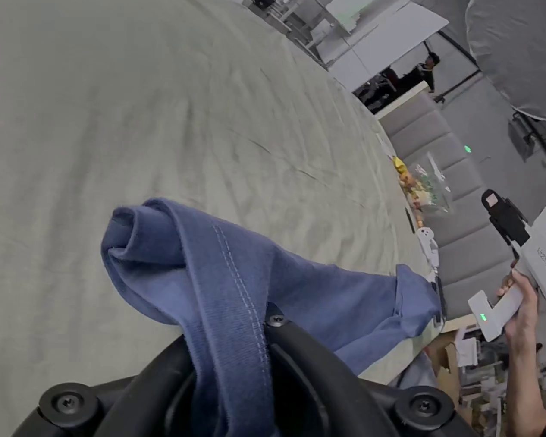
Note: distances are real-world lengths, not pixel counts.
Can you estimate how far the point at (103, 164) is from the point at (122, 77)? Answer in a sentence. Between the point at (122, 77) and the point at (103, 164), the distance is 12.6cm.
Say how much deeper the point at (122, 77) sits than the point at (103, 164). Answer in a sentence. With the point at (103, 164) set to zero depth, the point at (122, 77) sits at 4.1cm.
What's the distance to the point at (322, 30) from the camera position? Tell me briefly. The depth of the point at (322, 30) is 341.8cm.
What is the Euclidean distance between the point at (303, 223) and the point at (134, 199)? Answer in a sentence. As the crow flies, the point at (303, 223) to the point at (134, 199) is 22.4cm.
